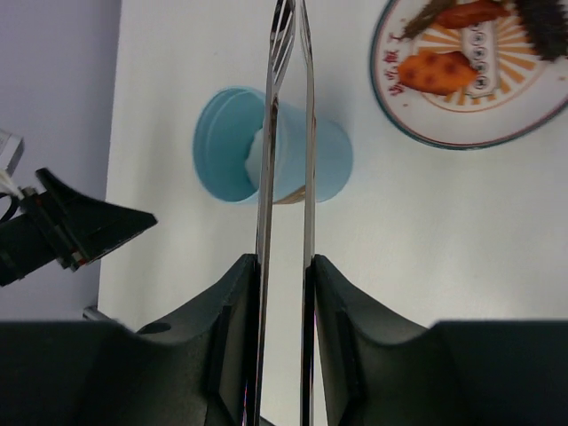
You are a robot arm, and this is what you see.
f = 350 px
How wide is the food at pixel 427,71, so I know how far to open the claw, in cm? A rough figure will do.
Approximately 4 cm.
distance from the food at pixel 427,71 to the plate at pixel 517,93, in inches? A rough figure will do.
Approximately 3 in.
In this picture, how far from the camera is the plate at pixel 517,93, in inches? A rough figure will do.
Approximately 12 in.
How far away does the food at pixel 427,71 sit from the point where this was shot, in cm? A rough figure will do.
Approximately 34 cm.
